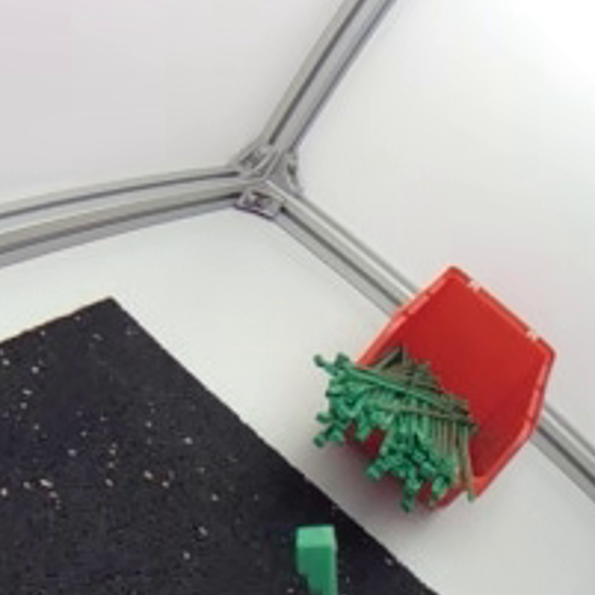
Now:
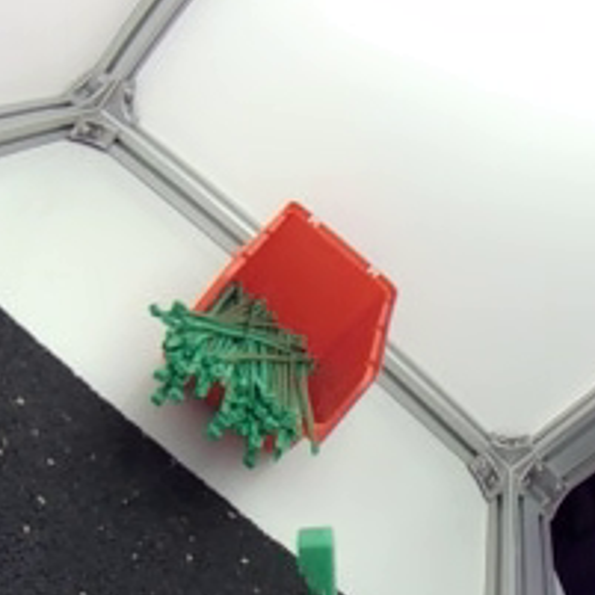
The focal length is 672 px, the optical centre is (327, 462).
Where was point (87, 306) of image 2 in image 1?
[255, 360]
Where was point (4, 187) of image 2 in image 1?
[175, 249]
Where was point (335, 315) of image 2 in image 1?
[496, 376]
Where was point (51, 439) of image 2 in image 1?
[217, 477]
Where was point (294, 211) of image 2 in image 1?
[454, 275]
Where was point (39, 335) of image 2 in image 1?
[209, 384]
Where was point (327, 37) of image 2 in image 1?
[476, 106]
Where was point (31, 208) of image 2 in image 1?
[201, 269]
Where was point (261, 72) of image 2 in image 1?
[417, 142]
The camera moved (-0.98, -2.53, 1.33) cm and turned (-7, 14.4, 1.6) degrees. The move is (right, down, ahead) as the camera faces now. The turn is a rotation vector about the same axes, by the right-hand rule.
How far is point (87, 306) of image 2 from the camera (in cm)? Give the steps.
In image 1: (255, 360)
Lens distortion: too large to triangulate
Depth by eye ≈ 53.0 cm
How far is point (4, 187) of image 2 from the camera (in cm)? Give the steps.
In image 1: (175, 249)
Lens distortion: too large to triangulate
Depth by eye ≈ 54.4 cm
